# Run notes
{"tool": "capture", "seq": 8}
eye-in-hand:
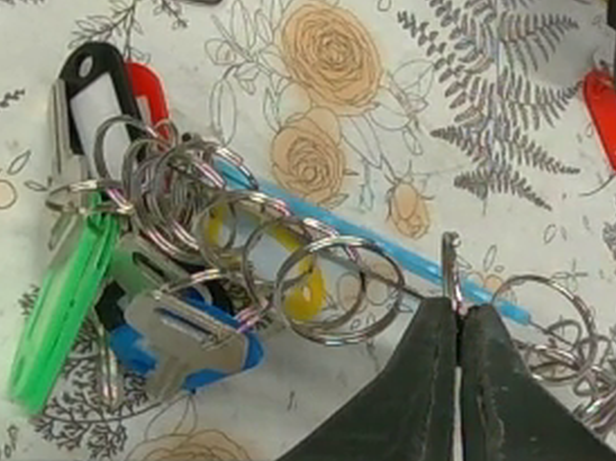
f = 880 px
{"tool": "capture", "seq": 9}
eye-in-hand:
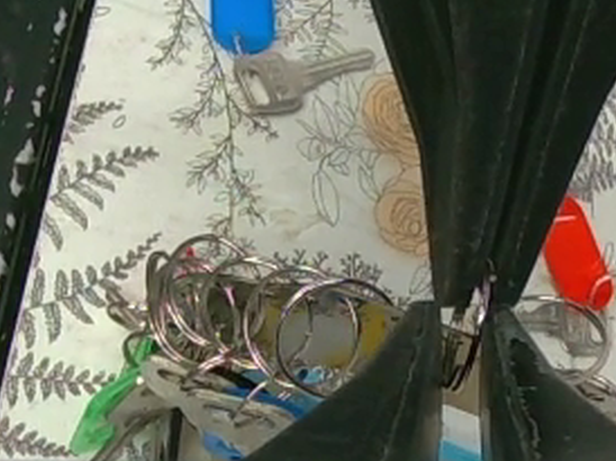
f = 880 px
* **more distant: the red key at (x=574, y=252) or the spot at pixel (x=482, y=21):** red key at (x=574, y=252)
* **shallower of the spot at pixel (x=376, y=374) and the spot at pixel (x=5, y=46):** spot at pixel (x=376, y=374)
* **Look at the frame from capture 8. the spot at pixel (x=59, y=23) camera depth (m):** 0.242
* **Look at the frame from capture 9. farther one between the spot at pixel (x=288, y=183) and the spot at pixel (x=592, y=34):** spot at pixel (x=288, y=183)
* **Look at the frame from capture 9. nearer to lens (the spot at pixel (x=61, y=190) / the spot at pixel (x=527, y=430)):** spot at pixel (x=527, y=430)
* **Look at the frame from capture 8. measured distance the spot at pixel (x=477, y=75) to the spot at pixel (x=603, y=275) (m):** 0.093
